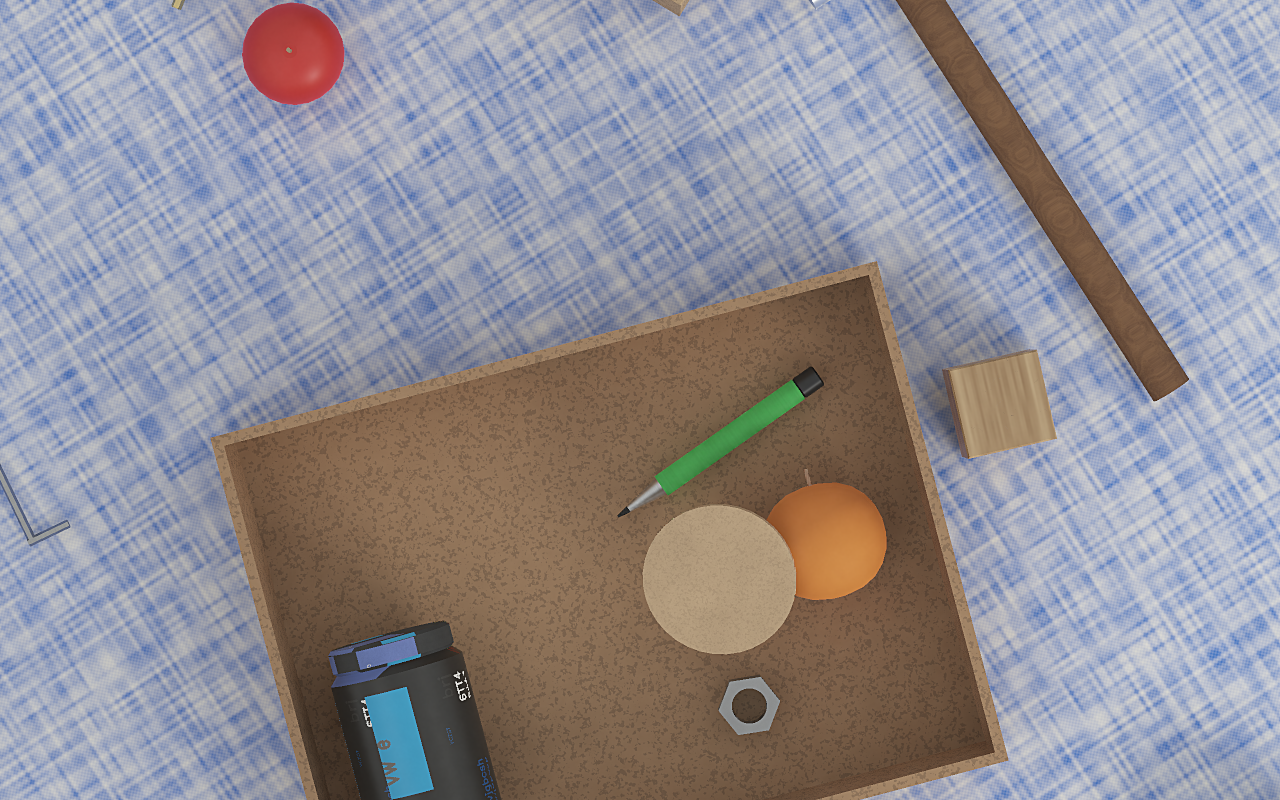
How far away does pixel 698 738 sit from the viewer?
8.622 ft

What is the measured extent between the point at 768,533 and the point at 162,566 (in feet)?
1.208

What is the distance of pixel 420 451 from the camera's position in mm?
2625

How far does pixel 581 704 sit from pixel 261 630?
0.196 metres

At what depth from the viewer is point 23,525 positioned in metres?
2.624

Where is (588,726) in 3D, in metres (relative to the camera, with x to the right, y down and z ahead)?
(-0.031, 0.195, 2.628)

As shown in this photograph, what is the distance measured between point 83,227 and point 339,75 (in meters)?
0.180

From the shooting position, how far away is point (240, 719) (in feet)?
8.630

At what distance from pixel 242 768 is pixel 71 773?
0.336ft

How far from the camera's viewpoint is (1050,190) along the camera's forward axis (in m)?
2.600

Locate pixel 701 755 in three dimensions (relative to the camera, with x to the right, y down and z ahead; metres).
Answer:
(0.037, 0.212, 2.628)

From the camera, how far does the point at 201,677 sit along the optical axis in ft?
8.629

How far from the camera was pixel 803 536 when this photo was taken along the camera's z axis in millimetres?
2556

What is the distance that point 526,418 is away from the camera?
2.625 meters
